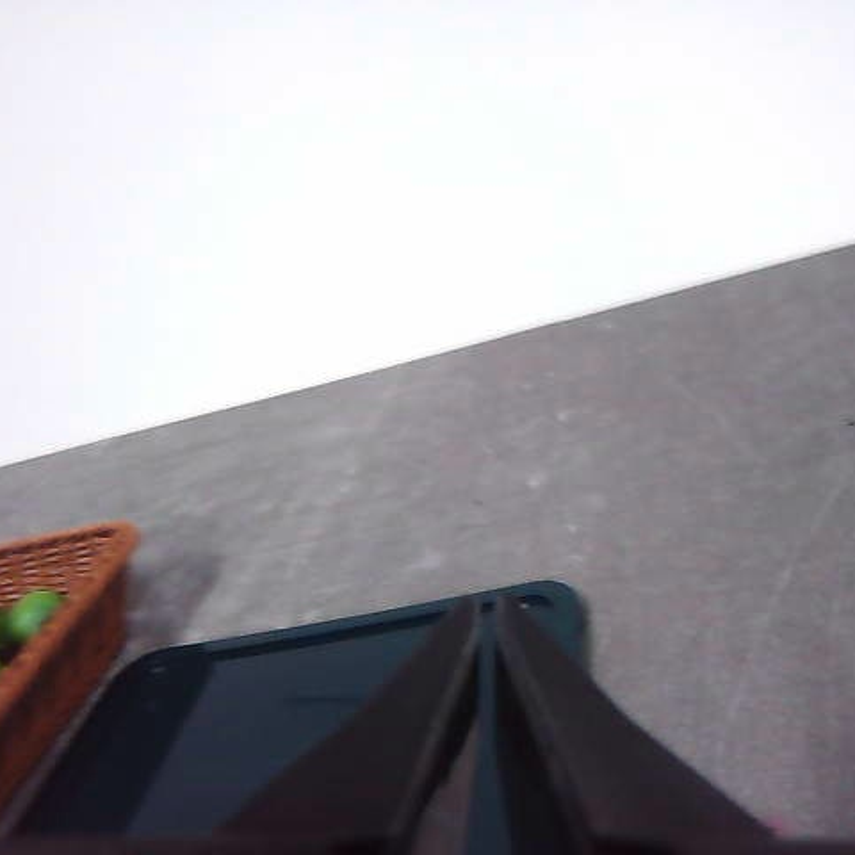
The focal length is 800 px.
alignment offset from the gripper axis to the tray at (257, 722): 110 mm to the left, 204 mm down.
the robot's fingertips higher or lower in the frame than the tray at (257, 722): Higher.
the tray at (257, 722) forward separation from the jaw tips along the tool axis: 208 mm.
